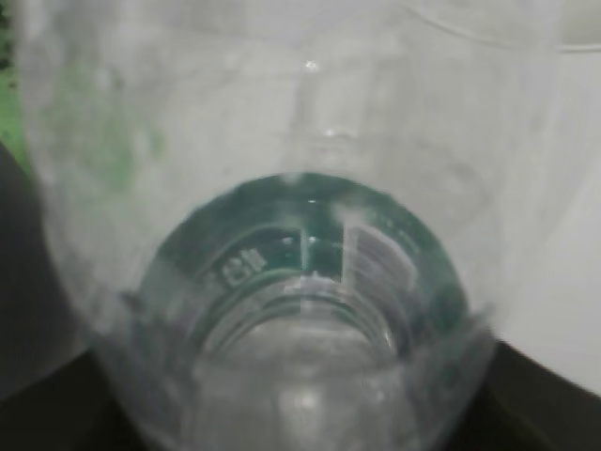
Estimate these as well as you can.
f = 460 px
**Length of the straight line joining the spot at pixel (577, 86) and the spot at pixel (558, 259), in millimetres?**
125 mm

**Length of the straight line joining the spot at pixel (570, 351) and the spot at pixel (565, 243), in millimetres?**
47 mm

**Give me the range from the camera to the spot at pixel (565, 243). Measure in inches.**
7 in

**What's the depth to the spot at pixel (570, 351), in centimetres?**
15 cm

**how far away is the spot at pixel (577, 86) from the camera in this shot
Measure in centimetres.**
25 cm

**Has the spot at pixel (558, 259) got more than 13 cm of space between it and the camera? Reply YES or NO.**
YES

